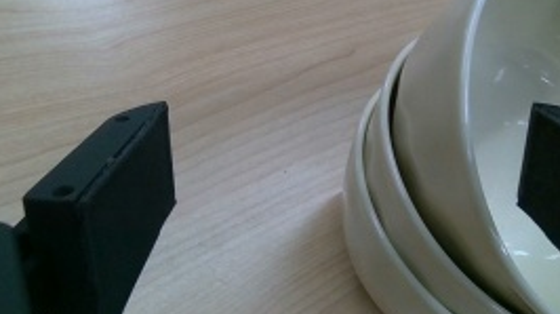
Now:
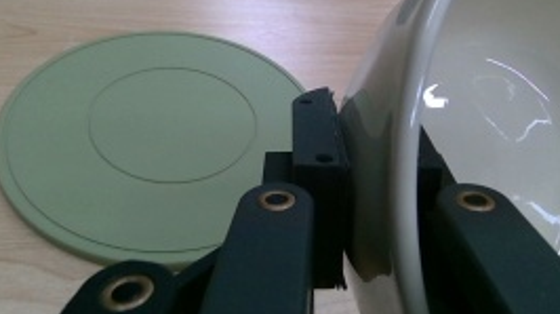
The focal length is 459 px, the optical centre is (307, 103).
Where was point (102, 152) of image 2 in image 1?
out of view
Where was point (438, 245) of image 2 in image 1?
on the gripper
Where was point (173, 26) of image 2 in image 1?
out of view
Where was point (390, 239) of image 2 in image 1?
on the gripper
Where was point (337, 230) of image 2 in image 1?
on the gripper
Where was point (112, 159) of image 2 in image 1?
out of view
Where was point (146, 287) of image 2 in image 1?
on the gripper
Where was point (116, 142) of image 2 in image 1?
out of view
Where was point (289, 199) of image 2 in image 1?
on the gripper
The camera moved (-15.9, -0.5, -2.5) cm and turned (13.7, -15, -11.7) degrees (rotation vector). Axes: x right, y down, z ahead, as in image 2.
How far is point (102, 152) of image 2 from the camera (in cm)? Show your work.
In image 1: out of view, so can't triangulate
Depth by eye: about 21.0 cm
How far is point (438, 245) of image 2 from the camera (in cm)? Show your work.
In image 1: it moves with the camera, so can't triangulate
Depth by eye: about 6.9 cm
